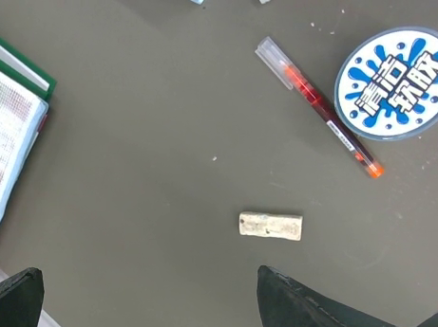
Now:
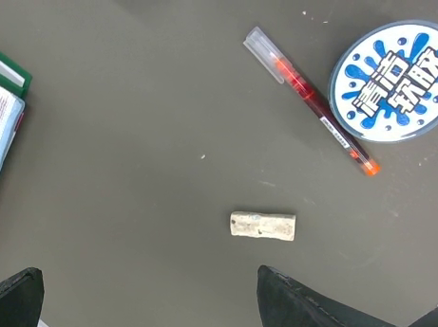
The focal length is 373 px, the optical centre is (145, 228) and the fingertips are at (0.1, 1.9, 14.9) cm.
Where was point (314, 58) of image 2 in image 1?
[320, 65]
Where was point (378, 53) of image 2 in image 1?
[378, 57]
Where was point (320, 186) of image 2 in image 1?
[326, 187]
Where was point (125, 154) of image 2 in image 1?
[141, 157]
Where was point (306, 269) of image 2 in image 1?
[312, 270]
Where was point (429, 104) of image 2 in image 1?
[427, 104]
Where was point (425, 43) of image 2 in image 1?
[422, 47]
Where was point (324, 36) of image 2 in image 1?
[330, 45]
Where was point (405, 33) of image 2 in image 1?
[403, 38]
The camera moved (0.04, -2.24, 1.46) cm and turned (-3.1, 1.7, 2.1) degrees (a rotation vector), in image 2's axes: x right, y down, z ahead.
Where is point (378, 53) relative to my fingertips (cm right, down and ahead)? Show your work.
In image 1: (378, 57)
Lens distortion: small
Without the rotation = (378, 57) rotated by (3.1, -1.7, -2.1) degrees = (362, 27)
Shift in y = 27 - 53 = -26 px
Pixels from centre = 27 - 228 = -201 px
Depth = (focal length × move down - pixels from centre × move ahead) / shift = (373 × (-2.24) - (-201) × 1.46) / (-26) = (-835.52 - (-293.46)) / (-26) = -542.06 / (-26) = 20.8 cm
Right of the camera ≈ 13.1 cm
Down from the camera ≈ -10.0 cm
Offset = (right, down, depth) - fingertips = (13.1, -10.0, 20.8) - (0.1, 1.9, 14.9) = (13.0, -11.9, 5.9) cm
Would closing now pinch that exact spot? no
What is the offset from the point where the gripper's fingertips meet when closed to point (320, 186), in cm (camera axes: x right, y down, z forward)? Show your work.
In image 1: (326, 187)
Lens distortion: small
Without the rotation = (326, 187) rotated by (3.1, -1.7, -2.1) degrees = (312, 161)
Shift in y = 161 - 186 = -25 px
Pixels from centre = 161 - 228 = -67 px
Depth = (focal length × move down - pixels from centre × move ahead) / shift = (373 × (-2.24) - (-67) × 1.46) / (-25) = (-835.52 - (-97.82)) / (-25) = -737.7 / (-25) = 29.5 cm
Right of the camera ≈ 14.0 cm
Down from the camera ≈ -3.3 cm
Offset = (right, down, depth) - fingertips = (14.0, -3.3, 29.5) - (0.1, 1.9, 14.9) = (13.9, -5.2, 14.6) cm
Would closing now pinch that exact spot? no
